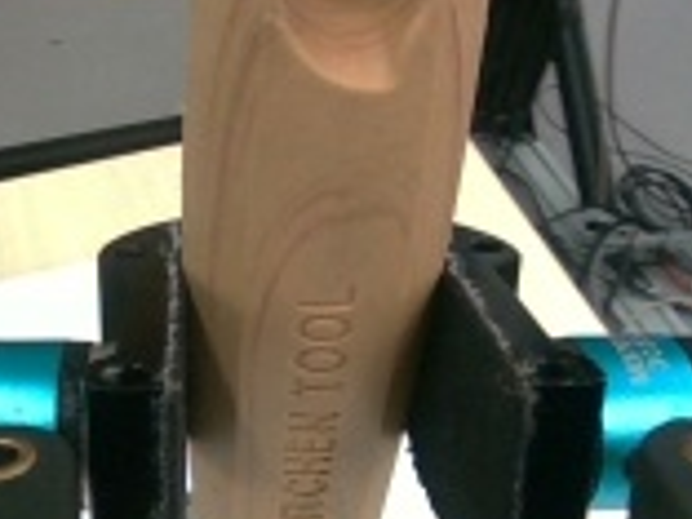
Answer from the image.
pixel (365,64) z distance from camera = 0.079 m
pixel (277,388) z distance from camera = 0.096 m
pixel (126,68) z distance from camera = 1.653 m
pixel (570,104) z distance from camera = 1.430 m
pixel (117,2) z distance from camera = 1.765 m
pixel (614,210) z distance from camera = 1.469 m
